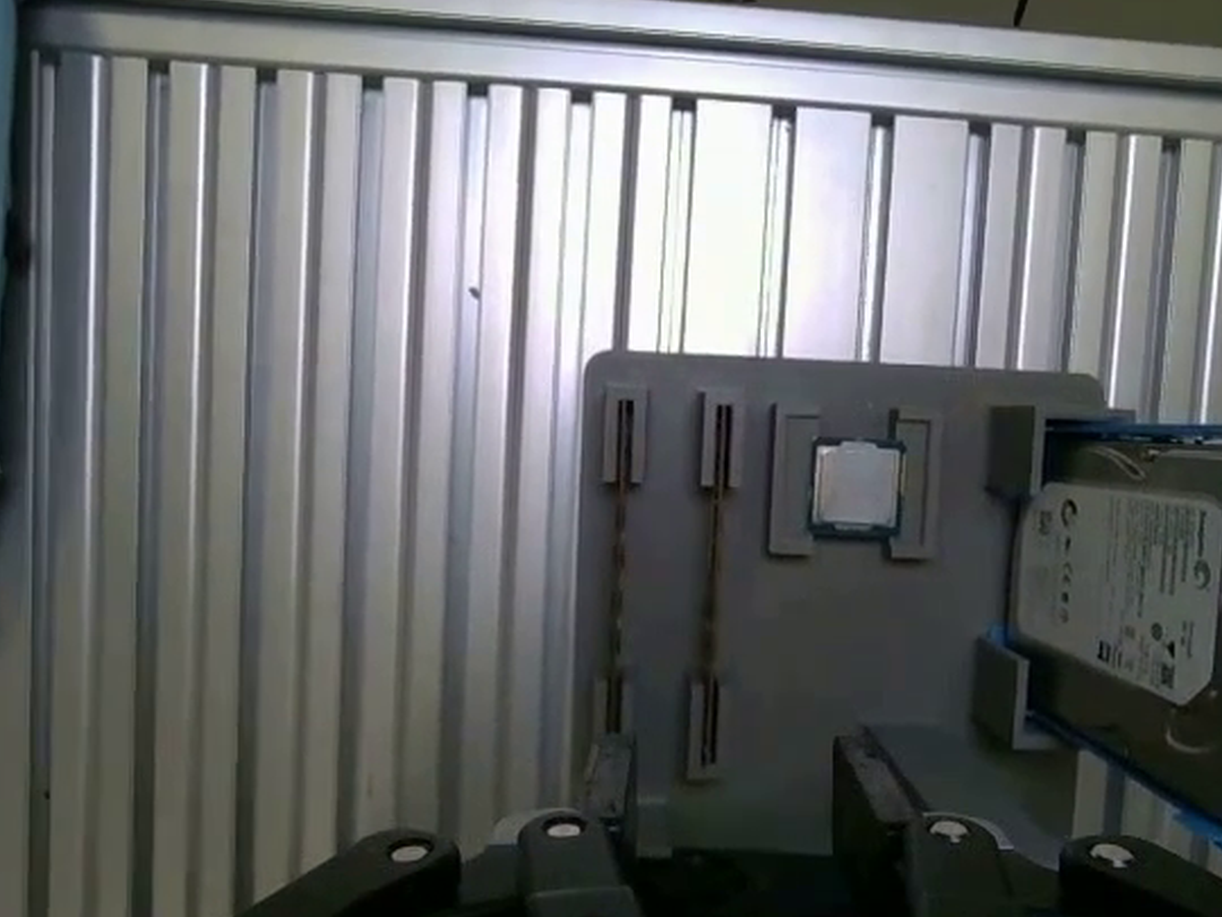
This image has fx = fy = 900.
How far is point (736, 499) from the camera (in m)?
0.346
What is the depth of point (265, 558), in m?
0.347
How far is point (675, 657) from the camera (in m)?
0.349
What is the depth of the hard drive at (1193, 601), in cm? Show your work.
Real size: about 10.0 cm
Edge pixels: (1176, 798), (1207, 442)
Apparent size = sqrt((1207 - 1176)^2 + (798 - 442)^2) = 357 px
Distance from the camera = focal length * real size / apparent size = 900 * 10.0 / 357 = 25.2 cm
